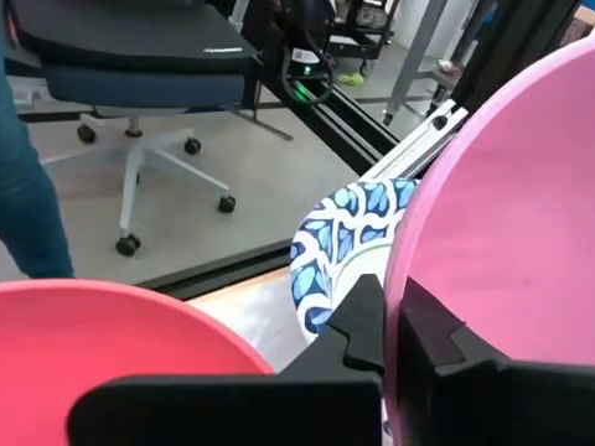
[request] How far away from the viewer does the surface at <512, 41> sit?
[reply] I'd estimate 24.5 centimeters.
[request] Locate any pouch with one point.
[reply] I'd need a view that shows the pouch, and this one doesn't.
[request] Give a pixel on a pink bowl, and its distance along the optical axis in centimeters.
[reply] <581, 212>, 12.6 centimeters
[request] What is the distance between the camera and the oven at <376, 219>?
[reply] There isn't an oven in this view.
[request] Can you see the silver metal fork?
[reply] No.
